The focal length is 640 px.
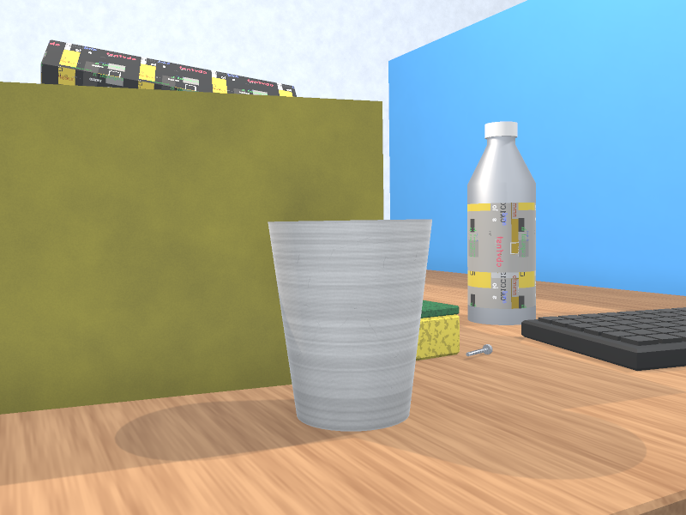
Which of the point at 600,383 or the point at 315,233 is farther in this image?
the point at 600,383

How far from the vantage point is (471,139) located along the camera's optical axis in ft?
3.656

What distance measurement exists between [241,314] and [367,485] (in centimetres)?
15.9

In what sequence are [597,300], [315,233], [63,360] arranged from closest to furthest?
[315,233]
[63,360]
[597,300]

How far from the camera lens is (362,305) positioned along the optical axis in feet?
0.928

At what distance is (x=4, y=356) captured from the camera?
1.077 ft

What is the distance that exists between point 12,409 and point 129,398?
5.7 cm

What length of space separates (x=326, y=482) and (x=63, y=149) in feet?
0.723

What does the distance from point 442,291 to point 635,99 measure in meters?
0.351

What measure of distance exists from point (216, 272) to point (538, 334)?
0.879ft

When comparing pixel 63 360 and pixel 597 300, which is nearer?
pixel 63 360

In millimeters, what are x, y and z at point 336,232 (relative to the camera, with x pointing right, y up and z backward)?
(-3, 11, -277)

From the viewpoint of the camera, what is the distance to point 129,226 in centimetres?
34.5

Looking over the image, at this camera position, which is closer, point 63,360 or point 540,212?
point 63,360

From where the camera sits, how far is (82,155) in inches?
13.23

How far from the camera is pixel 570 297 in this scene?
0.776 m

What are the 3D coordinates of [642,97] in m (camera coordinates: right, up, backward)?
(0.383, 0.204, -0.812)

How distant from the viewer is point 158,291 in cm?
35.2

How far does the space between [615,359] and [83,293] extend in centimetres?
32.9

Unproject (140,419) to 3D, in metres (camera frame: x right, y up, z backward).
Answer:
(-0.101, -0.081, -0.317)

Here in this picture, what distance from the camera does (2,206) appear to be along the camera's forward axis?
325 millimetres

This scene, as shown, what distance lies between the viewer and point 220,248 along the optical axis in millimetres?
362

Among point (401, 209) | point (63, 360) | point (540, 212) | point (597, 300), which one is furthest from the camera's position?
point (401, 209)
